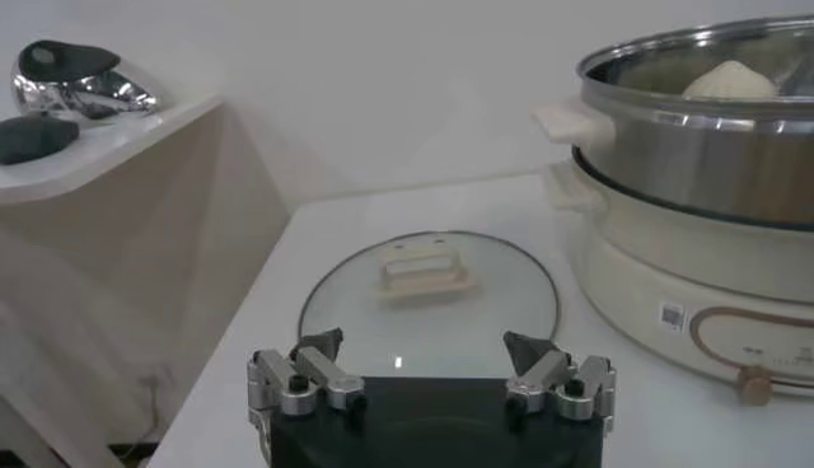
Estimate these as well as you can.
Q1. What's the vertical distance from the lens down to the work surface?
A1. 29.8 cm

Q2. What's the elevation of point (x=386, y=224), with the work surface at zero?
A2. 0.0 cm

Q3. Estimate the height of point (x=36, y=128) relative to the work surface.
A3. 22.7 cm

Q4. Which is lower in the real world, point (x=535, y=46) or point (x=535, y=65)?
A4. Point (x=535, y=65)

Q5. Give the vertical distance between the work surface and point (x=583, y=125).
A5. 19.3 cm

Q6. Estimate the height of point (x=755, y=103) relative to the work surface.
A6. 22.0 cm

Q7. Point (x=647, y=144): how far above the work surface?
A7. 18.6 cm

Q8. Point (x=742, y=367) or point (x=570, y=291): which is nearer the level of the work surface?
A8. Point (x=570, y=291)

